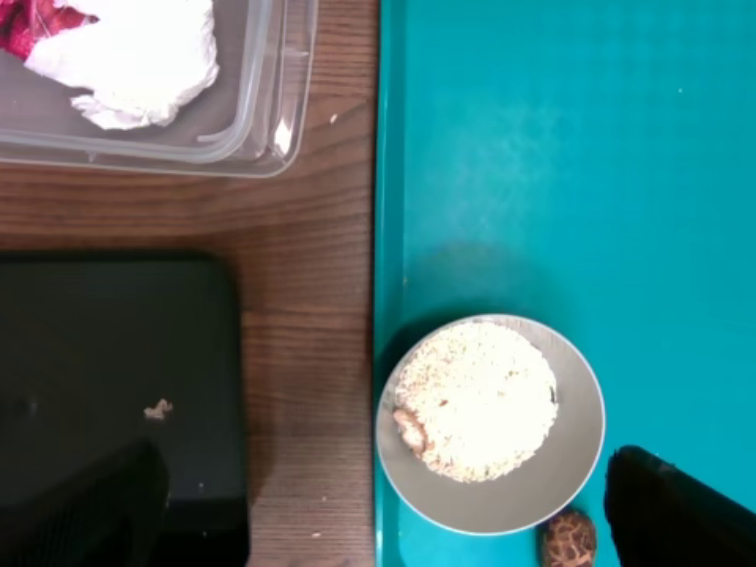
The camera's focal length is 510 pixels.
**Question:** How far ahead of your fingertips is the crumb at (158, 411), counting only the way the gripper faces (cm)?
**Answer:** Roughly 17 cm.

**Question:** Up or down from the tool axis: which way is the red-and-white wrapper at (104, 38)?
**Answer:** Up.

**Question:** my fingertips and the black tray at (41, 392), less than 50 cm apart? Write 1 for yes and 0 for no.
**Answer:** 1

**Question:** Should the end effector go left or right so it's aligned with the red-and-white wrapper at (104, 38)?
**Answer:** Left.

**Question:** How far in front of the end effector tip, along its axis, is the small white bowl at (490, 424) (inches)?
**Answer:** Roughly 6 in.

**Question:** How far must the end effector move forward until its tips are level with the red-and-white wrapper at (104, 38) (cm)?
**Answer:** Roughly 19 cm.

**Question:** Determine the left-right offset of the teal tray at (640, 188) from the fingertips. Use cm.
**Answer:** Right: 15 cm.

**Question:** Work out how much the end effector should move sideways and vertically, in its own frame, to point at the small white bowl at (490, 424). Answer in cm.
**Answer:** Right: 6 cm, down: 13 cm.

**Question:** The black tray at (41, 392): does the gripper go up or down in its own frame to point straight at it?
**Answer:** Down.

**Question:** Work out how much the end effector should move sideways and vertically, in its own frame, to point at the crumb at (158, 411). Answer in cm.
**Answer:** Left: 14 cm, down: 13 cm.

